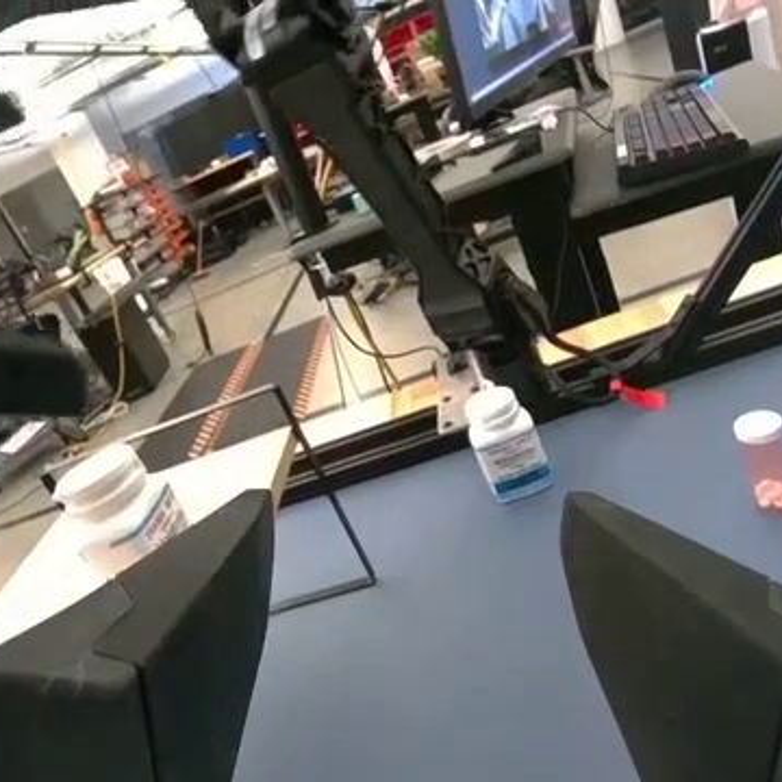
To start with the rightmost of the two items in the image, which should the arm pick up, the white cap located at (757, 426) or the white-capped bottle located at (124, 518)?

The white cap

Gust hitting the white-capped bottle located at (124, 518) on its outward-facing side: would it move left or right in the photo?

Right

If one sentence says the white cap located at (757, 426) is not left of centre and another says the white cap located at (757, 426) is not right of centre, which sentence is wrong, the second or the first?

The second

